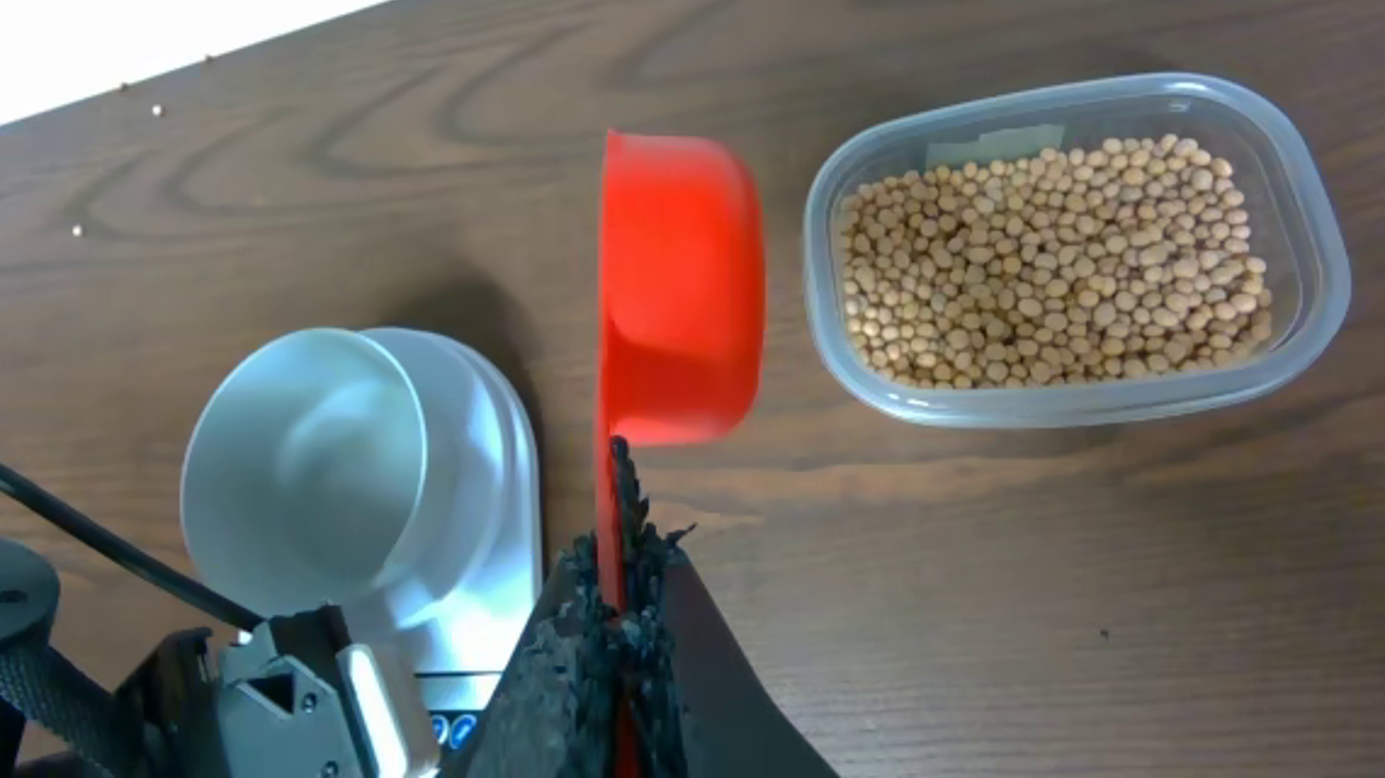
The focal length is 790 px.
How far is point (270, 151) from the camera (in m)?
0.502
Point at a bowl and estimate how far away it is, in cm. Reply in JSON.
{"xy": [1155, 105], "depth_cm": 27.5}
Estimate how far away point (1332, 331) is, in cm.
23.6
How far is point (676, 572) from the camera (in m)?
0.084
